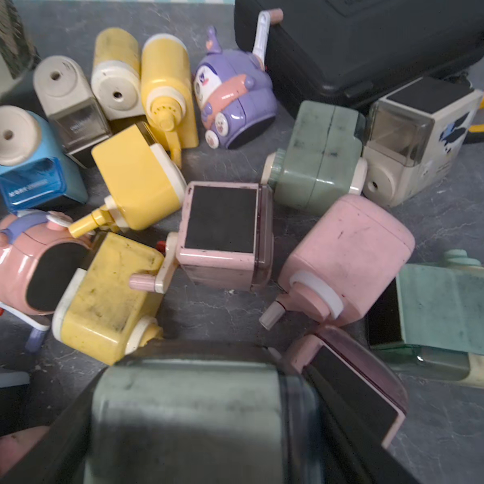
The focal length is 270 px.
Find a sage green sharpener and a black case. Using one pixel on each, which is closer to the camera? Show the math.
Sage green sharpener: at (449, 318), depth ≈ 16.8 cm
Black case: at (347, 49), depth ≈ 25.6 cm
Depths: 16.8 < 25.6
Closer: sage green sharpener
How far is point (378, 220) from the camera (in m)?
0.17
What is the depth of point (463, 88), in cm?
19.9
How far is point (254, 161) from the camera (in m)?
0.29
